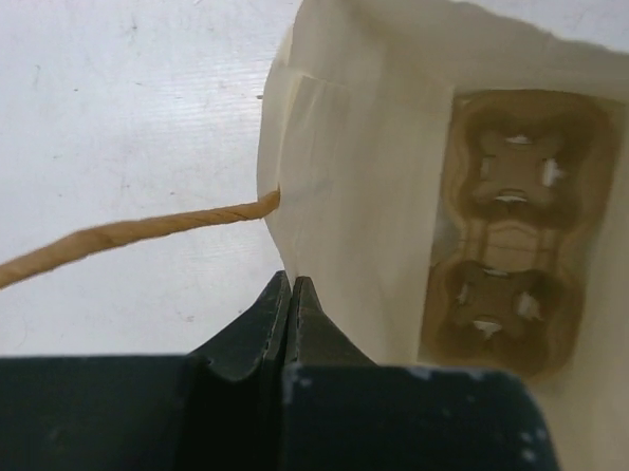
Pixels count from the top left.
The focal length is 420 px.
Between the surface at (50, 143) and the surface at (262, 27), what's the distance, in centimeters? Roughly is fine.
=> I get 22 centimeters.
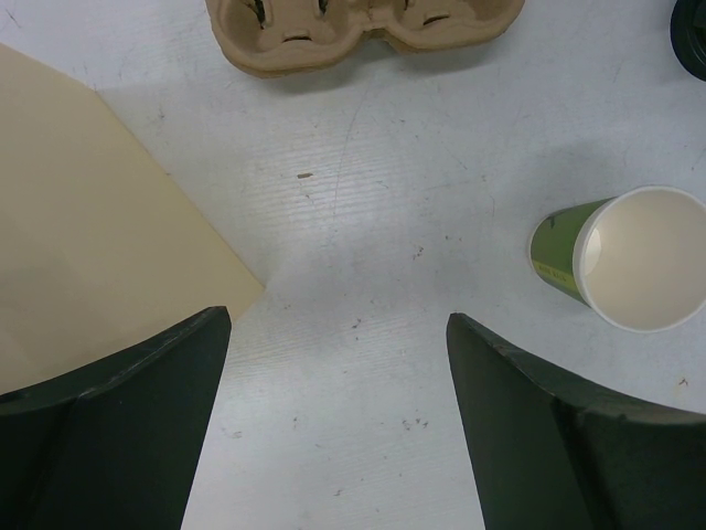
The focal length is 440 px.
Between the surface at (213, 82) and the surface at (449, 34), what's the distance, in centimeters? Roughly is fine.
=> I get 19 centimeters.
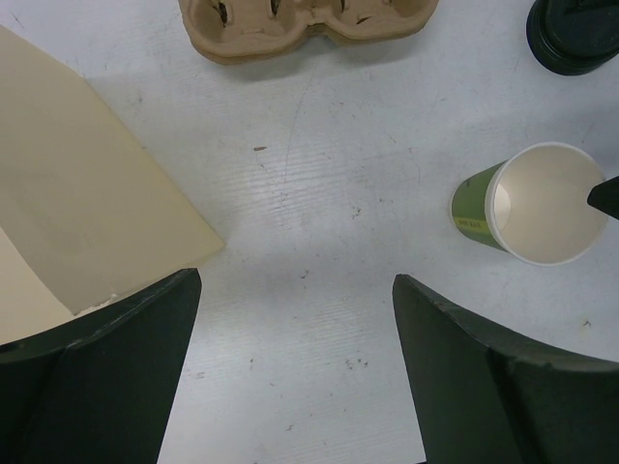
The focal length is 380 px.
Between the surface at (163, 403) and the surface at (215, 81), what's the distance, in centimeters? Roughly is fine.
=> I get 32 centimeters.
